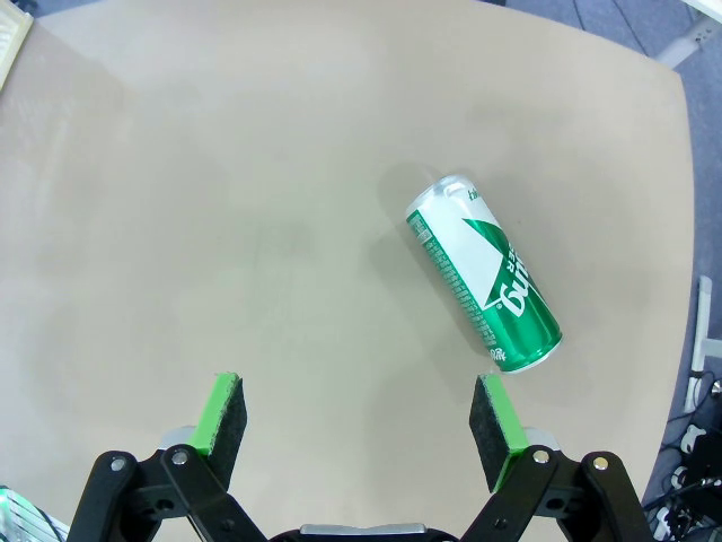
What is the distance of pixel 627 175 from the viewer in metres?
0.298

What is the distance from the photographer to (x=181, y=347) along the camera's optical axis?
0.306 metres

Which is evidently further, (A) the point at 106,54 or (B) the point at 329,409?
(A) the point at 106,54

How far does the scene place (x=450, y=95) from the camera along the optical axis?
1.004 feet

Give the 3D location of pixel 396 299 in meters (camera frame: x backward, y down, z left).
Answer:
(-0.301, 0.015, -0.025)

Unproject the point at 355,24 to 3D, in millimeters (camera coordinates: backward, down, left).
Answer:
(-312, -225, 6)

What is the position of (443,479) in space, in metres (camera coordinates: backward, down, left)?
(-0.294, 0.159, -0.064)

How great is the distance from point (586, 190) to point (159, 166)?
0.362 metres

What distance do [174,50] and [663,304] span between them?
50.8cm

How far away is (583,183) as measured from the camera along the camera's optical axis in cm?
29.9

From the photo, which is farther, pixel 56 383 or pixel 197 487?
pixel 56 383

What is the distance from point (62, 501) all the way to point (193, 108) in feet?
1.401

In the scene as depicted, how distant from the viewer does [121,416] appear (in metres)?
0.306

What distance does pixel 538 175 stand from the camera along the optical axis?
0.987ft

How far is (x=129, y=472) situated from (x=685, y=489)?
5.908 feet

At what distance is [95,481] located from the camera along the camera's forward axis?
0.069 m

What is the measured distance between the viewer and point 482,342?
29.8 centimetres

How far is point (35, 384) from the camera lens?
1.024ft

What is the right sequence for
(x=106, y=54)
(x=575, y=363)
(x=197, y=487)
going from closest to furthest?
(x=197, y=487)
(x=575, y=363)
(x=106, y=54)

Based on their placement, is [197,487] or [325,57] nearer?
[197,487]

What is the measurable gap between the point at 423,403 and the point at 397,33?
30.8 centimetres

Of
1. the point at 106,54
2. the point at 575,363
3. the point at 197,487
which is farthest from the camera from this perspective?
the point at 106,54

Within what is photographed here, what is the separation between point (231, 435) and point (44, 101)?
0.458 m
